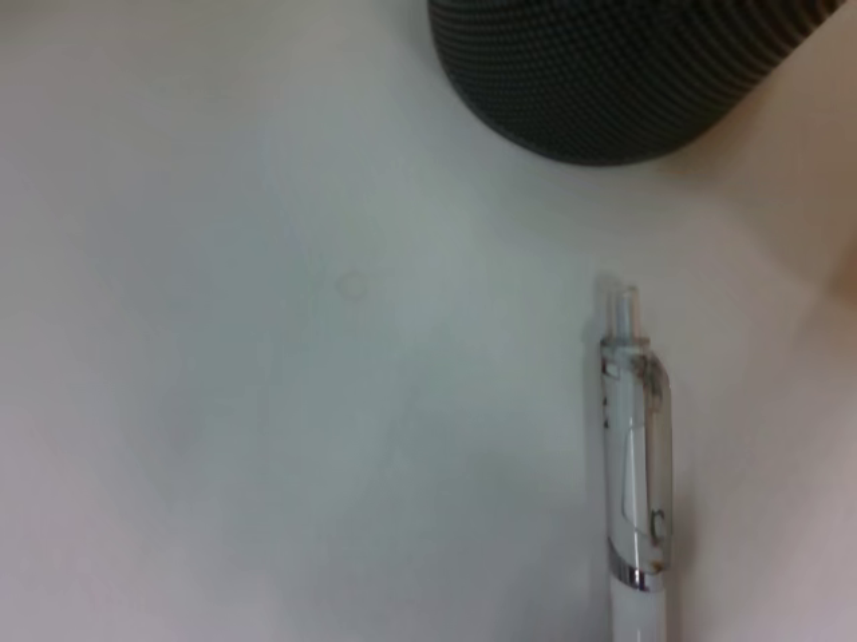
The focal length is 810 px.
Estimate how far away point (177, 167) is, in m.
0.190
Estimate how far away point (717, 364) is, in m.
0.181
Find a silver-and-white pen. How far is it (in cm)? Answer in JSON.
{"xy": [632, 456], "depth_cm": 17.7}
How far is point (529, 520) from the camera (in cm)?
18.1
